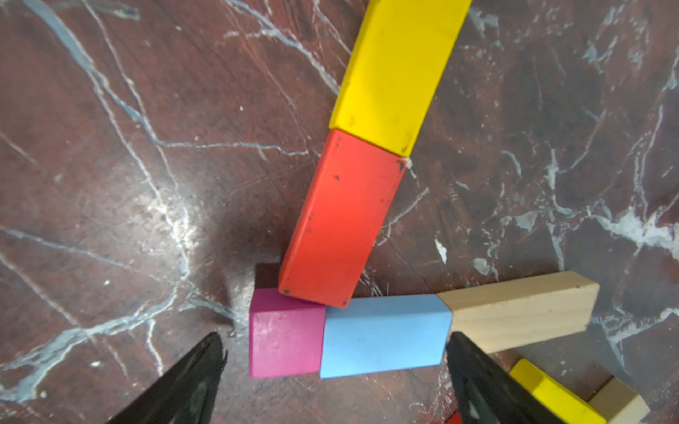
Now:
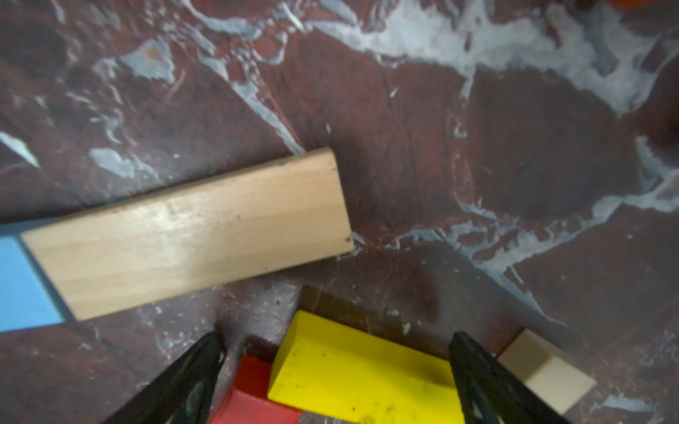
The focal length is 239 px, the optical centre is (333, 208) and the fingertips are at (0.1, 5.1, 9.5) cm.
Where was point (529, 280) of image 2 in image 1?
[625, 348]
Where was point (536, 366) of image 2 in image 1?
[628, 401]
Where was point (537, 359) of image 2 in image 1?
[628, 395]
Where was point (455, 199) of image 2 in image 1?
[612, 303]
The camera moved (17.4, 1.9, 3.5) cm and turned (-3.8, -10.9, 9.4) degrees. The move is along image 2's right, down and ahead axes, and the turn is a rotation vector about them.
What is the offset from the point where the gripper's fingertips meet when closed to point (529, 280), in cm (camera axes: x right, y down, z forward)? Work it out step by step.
Same point in image 1: (625, 348)
Lens distortion: small
Without the rotation = (625, 348) rotated by (3.8, 10.9, -9.4) degrees = (786, 302)
Disparity in x = 786 - 529 = 257 px
Pixels from centre = 786 - 333 = 453 px
Depth = (focal length · move right - pixels from centre · move ahead) / disparity = (239 · 17.4 - 453 · 3.5) / 257 = (4158.6 - 1585.5) / 257 = 2573.1 / 257 = 10.0 cm
Right of the camera ≈ 8.2 cm
Down from the camera ≈ 2.8 cm
From the fingertips = (right, down, depth) - fingertips = (8.2, 2.8, 10.0) - (0.1, 5.1, 9.5) = (8.1, -2.3, 0.5) cm
Is that point where the fingertips would close? no
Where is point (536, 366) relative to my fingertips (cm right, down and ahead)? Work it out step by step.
Same point in image 1: (628, 401)
Lens distortion: small
Without the rotation = (628, 401) rotated by (3.8, 10.9, -9.4) degrees = (796, 367)
Disparity in x = 796 - 536 = 260 px
Pixels from centre = 796 - 333 = 463 px
Depth = (focal length · move right - pixels from centre · move ahead) / disparity = (239 · 17.4 - 463 · 3.5) / 260 = (4158.6 - 1620.5) / 260 = 2538.1 / 260 = 9.8 cm
Right of the camera ≈ 8.3 cm
Down from the camera ≈ 6.1 cm
From the fingertips = (right, down, depth) - fingertips = (8.3, 6.1, 9.8) - (0.1, 5.1, 9.5) = (8.2, 1.0, 0.3) cm
Is that point where the fingertips would close? no
